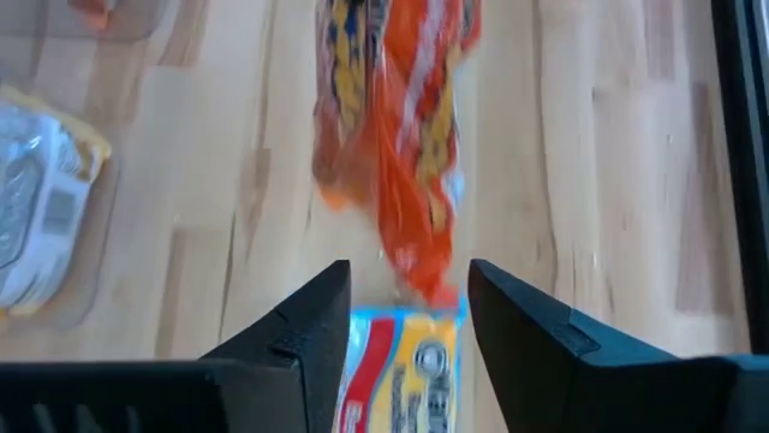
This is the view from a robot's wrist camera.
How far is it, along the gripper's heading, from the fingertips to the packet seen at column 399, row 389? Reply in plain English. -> The approach depth from the fingertips to the packet seen at column 399, row 389 is about 8.1 centimetres.
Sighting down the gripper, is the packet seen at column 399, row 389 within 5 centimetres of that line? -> no
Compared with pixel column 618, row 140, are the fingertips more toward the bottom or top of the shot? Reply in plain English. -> The fingertips are closer to the bottom edge than pixel column 618, row 140.
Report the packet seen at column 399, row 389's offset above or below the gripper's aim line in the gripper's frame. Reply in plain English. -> The up/down move of the end effector in its own frame that lines it up with the packet seen at column 399, row 389 is 11.9 centimetres down.
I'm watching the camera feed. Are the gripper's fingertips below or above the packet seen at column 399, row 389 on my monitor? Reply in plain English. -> The gripper's fingertips appear above the packet seen at column 399, row 389 in the photo.
